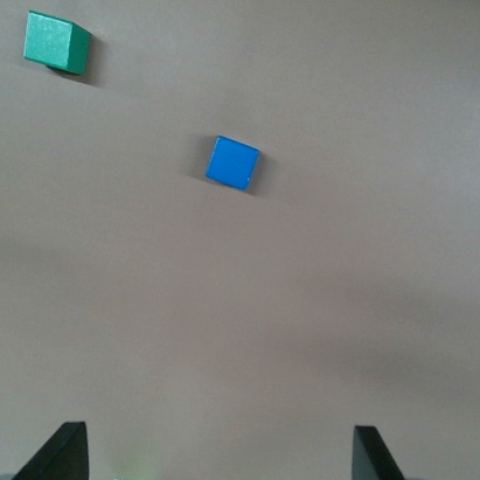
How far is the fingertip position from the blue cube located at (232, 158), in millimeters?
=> 406
